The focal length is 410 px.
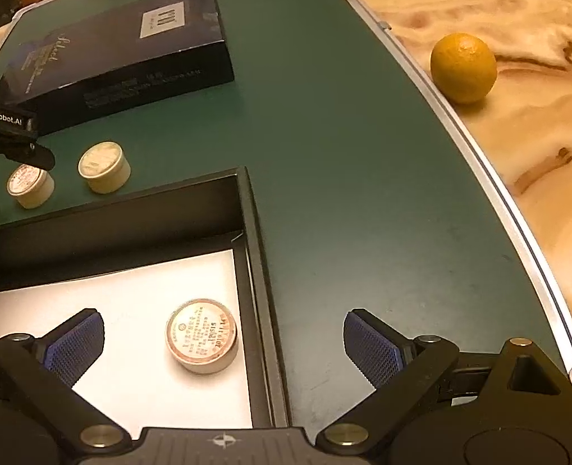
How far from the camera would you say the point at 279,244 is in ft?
0.927

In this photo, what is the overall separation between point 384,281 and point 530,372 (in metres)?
0.181

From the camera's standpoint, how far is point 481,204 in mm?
284

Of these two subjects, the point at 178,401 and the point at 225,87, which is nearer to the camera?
the point at 178,401

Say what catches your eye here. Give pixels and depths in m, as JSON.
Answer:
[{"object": "marbled beige-and-brown tabletop", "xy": [537, 64], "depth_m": 0.391}, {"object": "dark green mat", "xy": [340, 141], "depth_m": 0.329}]

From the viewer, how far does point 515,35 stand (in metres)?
0.426

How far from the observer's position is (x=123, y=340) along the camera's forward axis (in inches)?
9.84

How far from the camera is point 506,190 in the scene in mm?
282

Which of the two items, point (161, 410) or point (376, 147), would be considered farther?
point (376, 147)

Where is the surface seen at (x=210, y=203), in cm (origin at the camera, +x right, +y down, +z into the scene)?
(-4.7, -1.8, 25.9)

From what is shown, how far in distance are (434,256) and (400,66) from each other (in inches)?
8.24

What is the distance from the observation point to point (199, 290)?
0.266 metres

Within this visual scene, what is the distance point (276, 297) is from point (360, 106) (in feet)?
0.618

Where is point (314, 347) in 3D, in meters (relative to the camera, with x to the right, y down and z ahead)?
(0.018, 0.068, 0.241)

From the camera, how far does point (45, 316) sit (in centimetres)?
26.2

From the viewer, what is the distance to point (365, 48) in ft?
1.312

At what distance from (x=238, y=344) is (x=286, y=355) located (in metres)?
0.030

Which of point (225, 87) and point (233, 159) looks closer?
point (233, 159)
